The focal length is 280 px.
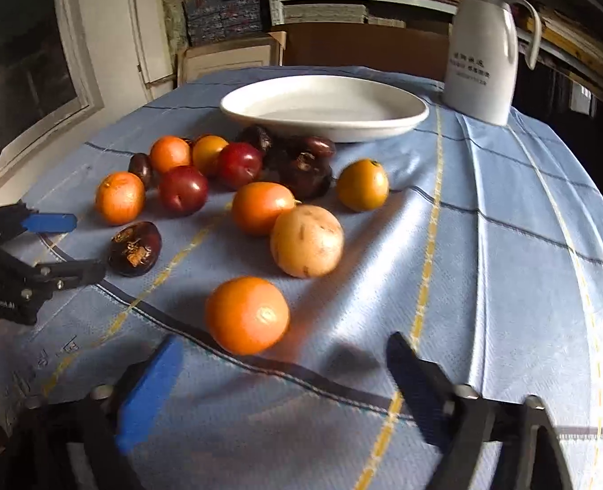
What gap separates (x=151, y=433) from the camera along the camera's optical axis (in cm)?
8.9

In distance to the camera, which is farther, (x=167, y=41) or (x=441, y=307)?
(x=167, y=41)

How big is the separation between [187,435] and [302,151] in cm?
21.2

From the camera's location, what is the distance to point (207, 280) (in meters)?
0.157

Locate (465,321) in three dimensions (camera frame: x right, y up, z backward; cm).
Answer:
(9.2, -4.1, -12.9)

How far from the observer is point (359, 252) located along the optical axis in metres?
0.165

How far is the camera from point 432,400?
0.069m

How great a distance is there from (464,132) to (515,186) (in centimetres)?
12.6

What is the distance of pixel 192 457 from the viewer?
0.272ft

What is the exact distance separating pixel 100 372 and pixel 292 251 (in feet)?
0.413

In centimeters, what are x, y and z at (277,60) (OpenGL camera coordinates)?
(-10.1, 88.7, -110.1)

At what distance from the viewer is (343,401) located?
4.11 inches

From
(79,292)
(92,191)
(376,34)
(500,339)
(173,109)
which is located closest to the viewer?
(500,339)

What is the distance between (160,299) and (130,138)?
1.154ft

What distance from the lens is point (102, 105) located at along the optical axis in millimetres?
976

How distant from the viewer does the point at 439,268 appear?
0.516ft

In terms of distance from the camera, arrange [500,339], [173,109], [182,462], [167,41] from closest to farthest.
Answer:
1. [182,462]
2. [500,339]
3. [173,109]
4. [167,41]

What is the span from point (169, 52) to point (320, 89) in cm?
143.3

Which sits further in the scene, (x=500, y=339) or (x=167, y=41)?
(x=167, y=41)

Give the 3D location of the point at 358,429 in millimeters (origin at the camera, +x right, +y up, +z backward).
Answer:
(25, -77, -95)

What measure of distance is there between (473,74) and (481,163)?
231 millimetres

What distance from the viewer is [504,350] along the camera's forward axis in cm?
11.3
